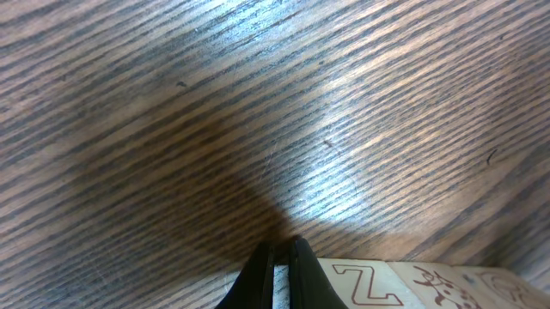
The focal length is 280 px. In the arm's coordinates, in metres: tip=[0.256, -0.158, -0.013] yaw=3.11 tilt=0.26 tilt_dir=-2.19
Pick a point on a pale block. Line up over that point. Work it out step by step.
Pale block: at (369, 287)
Spot straight below the gripper: (272, 252)
Error right in the image ≈ 0.028 m
Error up in the image ≈ -0.004 m
Image right, in the arm's axes = (cos(yaw), sin(yaw)) = (cos(3.11), sin(3.11)) = (-1.000, 0.032)
Image up, in the arm's axes = (-sin(yaw), cos(yaw)) = (-0.032, -1.000)
Move = error right × image right + error up × image up = 0.028 × (-1.000, 0.032) + (-0.004) × (-0.032, -1.000) = (-0.028, 0.005) m
Goal = tip + move = (0.256, -0.158) + (-0.028, 0.005) = (0.228, -0.153) m
Length of the move = √((-0.028)² + 0.005²) = 0.028 m
Already lined up (within 0.02 m)? 0.028 ≥ 0.02, so no
